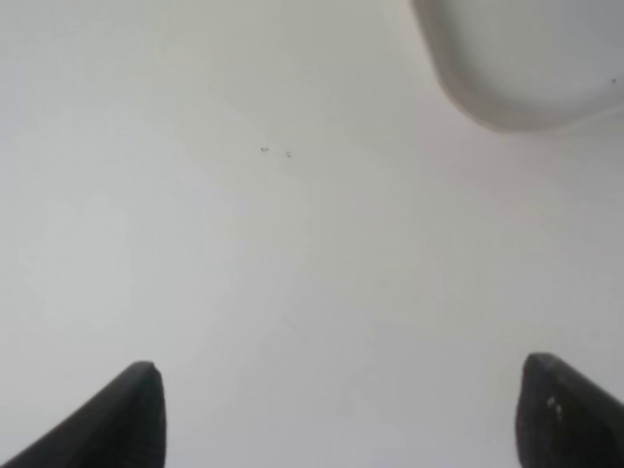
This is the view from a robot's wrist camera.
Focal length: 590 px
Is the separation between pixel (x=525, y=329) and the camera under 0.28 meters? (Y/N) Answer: Y
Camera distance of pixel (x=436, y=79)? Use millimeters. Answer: 197 millimeters
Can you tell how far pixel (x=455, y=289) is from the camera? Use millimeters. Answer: 222 millimeters
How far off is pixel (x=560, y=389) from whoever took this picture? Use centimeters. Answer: 10.3 centimeters
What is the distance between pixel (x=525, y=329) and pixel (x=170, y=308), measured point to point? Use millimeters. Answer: 139 millimeters
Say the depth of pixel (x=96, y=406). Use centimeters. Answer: 10.0 centimeters
